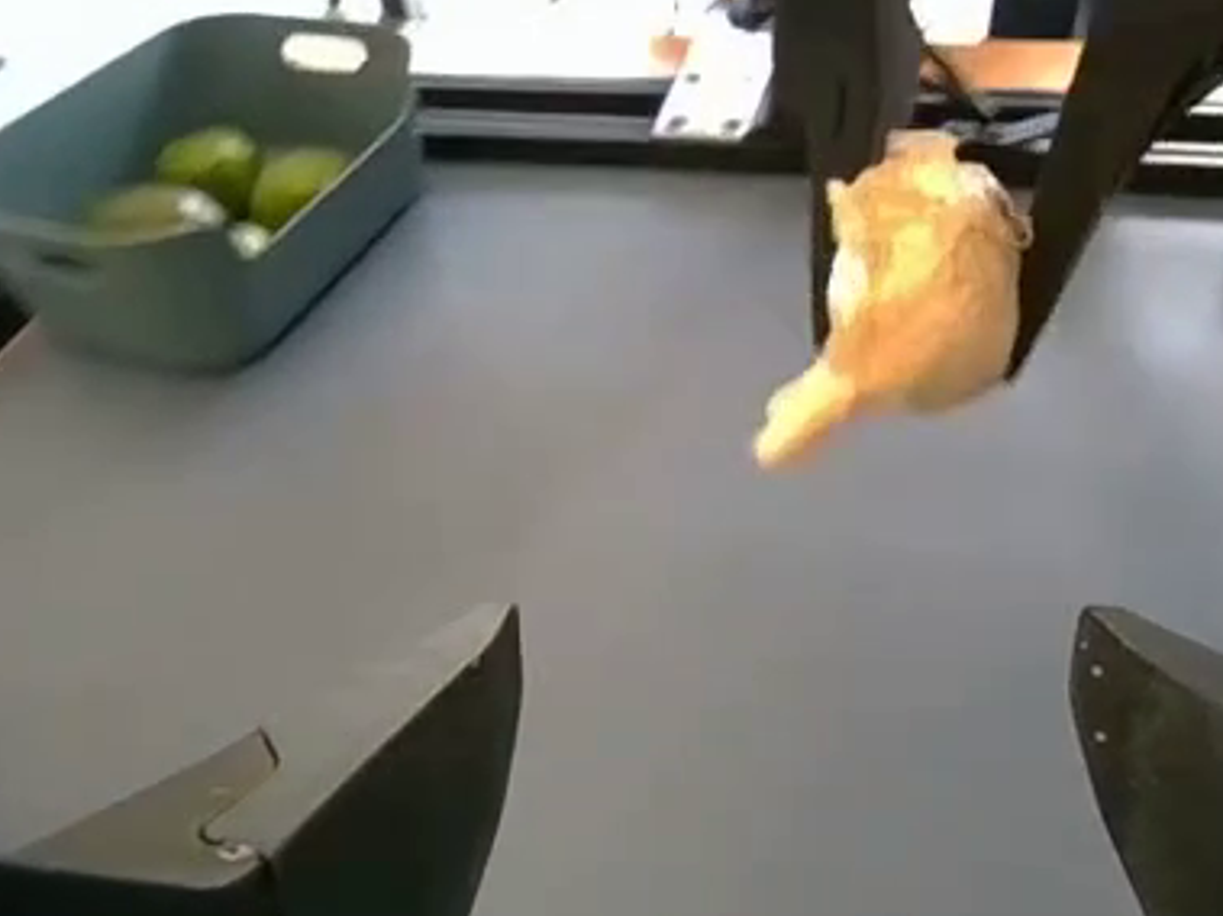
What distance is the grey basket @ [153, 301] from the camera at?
42.0 cm.
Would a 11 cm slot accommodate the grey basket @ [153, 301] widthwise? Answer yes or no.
No.
